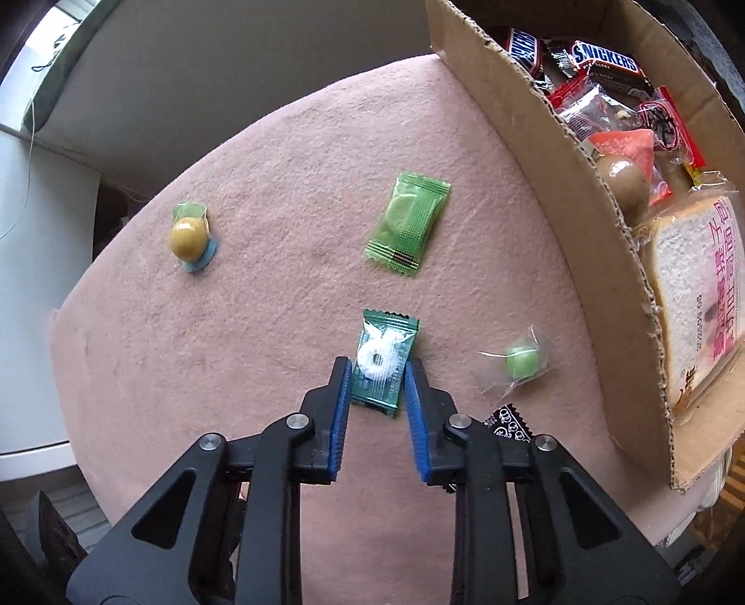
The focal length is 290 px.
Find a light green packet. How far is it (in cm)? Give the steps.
Position in the image: (396, 242)
Edges: (385, 211), (429, 230)
Apparent size = sqrt((429 - 385)^2 + (230 - 211)^2) = 48 px
True size: about 2.2 cm
Distance from the camera = focal length * true size / apparent size = 290 * 2.2 / 48 = 13.3 cm
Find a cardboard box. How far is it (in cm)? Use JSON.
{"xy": [583, 213], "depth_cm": 7.4}
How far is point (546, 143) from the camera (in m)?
0.075
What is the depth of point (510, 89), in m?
0.075
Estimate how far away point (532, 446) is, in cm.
6.5
